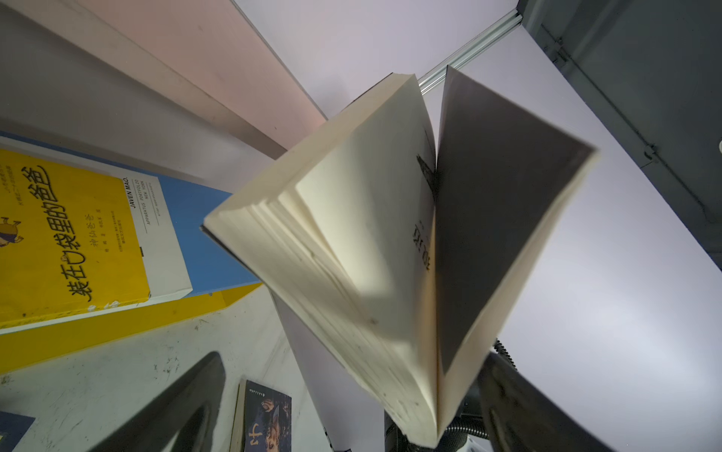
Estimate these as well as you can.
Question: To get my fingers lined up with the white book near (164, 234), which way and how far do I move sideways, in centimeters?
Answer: About 25.2 cm to the left, I think.

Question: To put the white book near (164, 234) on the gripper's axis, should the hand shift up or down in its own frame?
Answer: To aim directly at the white book near (164, 234), the end effector must shift, in its own frame, down.

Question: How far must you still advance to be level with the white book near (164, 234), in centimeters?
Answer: It's 24.2 cm.

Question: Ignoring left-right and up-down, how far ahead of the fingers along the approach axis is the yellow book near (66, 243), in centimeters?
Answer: 14.2 cm along the approach axis.

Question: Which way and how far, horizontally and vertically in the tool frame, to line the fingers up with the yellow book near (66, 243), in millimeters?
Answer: The gripper should go 262 mm to the left and 32 mm down.

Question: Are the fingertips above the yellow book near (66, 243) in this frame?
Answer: No.

